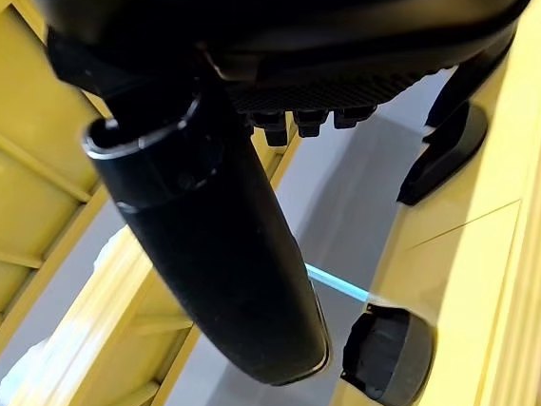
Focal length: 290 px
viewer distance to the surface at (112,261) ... 11.6 in
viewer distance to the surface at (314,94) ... 2.5 in
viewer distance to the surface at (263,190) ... 2.6 in
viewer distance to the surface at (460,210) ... 17.5 in
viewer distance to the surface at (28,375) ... 10.3 in
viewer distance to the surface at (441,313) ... 14.4 in
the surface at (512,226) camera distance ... 12.4 in
